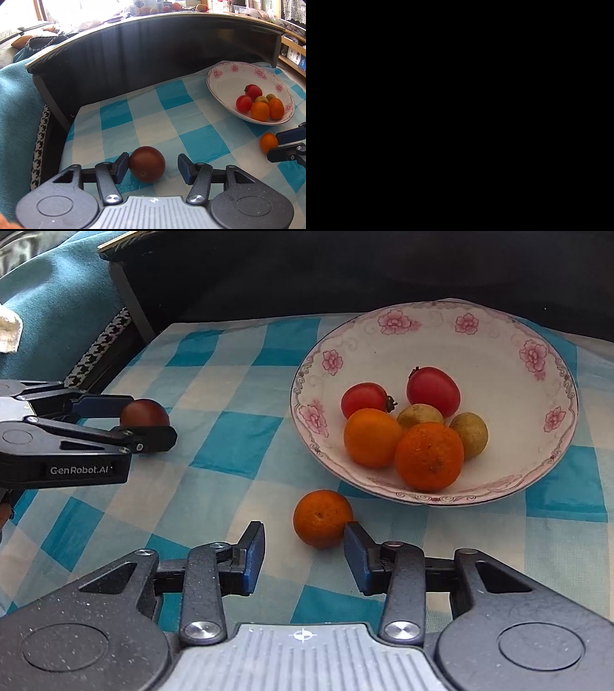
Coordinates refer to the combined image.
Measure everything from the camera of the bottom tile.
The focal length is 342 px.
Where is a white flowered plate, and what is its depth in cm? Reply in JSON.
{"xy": [396, 340], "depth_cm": 24.5}
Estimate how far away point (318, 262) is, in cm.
25.8
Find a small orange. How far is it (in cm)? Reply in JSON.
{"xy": [323, 518], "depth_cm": 15.9}
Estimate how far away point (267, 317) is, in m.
0.33
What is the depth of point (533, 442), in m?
0.16
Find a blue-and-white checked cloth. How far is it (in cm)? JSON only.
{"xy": [221, 446], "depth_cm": 23.9}
